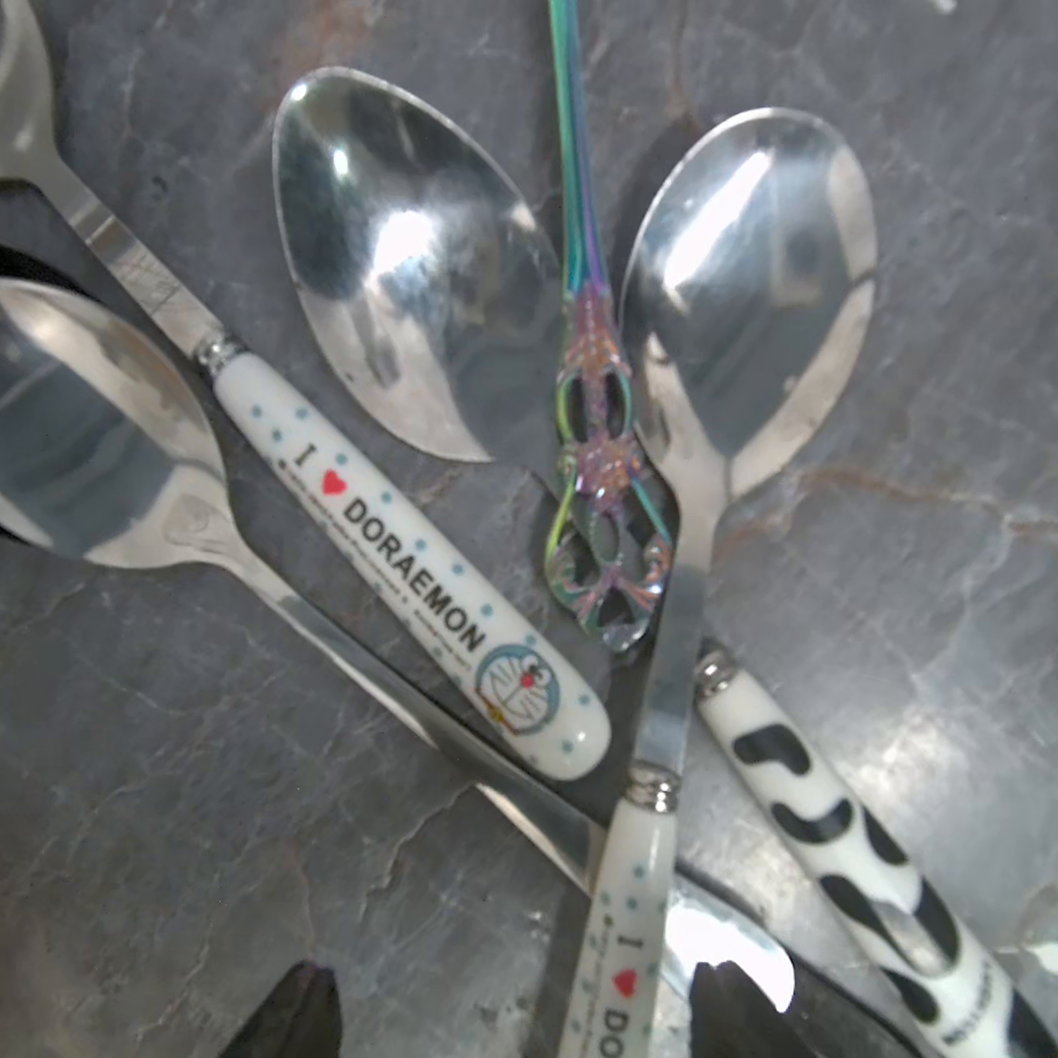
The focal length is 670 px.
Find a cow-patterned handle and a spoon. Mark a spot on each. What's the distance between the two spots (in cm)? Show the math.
Cow-patterned handle: at (879, 895), depth ≈ 10.5 cm
Spoon: at (609, 1002), depth ≈ 10.5 cm
Gap in the image plane ≈ 4.5 cm
Depth gap = 10.5 - 10.5 = 0.0 cm
Total distance = √(gap in the image plane² + depth gap²) = √(4.5² + 0.0²) = 4.5 cm
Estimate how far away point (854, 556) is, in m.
0.11
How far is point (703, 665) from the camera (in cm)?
11.0
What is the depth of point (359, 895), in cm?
12.1
